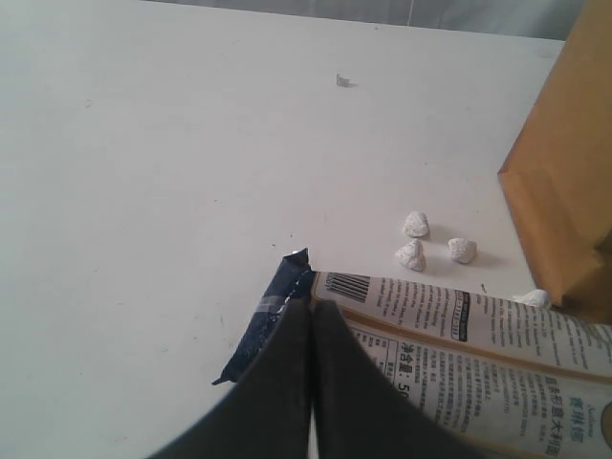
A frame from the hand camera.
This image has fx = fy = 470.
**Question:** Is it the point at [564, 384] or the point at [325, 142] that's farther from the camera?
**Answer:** point at [325, 142]

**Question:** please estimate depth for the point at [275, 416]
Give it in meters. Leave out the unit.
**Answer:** 0.07

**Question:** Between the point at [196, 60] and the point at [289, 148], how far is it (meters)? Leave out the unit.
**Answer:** 0.21

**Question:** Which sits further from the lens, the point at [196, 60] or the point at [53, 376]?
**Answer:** point at [196, 60]

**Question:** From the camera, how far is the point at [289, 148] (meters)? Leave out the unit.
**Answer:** 0.42

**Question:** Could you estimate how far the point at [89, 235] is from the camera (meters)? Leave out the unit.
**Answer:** 0.32

